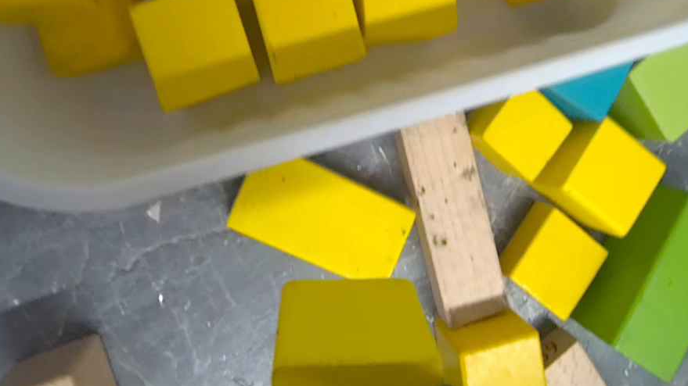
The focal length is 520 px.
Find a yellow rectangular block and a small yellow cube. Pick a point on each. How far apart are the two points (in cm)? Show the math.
Yellow rectangular block: pixel (315, 216), depth ≈ 18.0 cm
Small yellow cube: pixel (603, 176), depth ≈ 18.1 cm
Offset across the image ≈ 10.0 cm
Depth offset = 18.1 − 18.0 = 0.1 cm
Straight-line distance = √(offset across the image² + depth offset²) = √(10.0² + 0.1²) = 10.0 cm
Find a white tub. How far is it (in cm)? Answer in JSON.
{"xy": [44, 141], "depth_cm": 13.8}
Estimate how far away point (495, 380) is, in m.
0.179
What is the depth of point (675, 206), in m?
0.191
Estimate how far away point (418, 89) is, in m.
0.141
